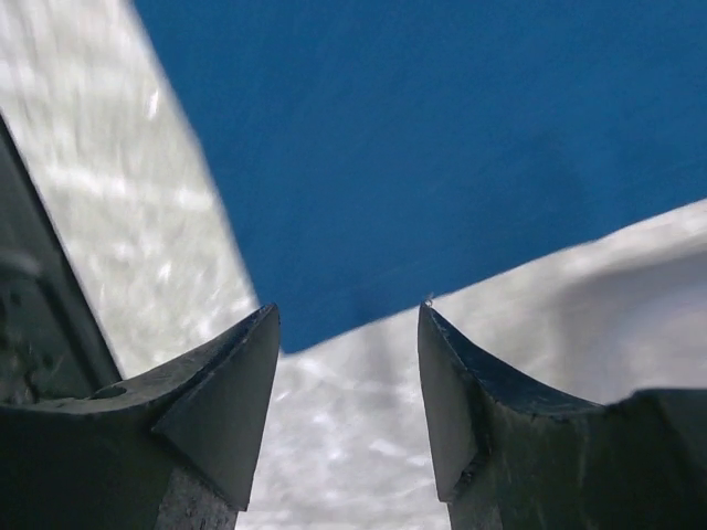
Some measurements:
Q1. How far ahead of the fingertips is the navy cloth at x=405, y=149, measured along the gripper's pointing direction (centimeters)?
A1. About 10.8 centimeters

Q2. How far should the hand move laterally to line up with the navy cloth (centimeters)?
A2. 2.7 centimeters to the right

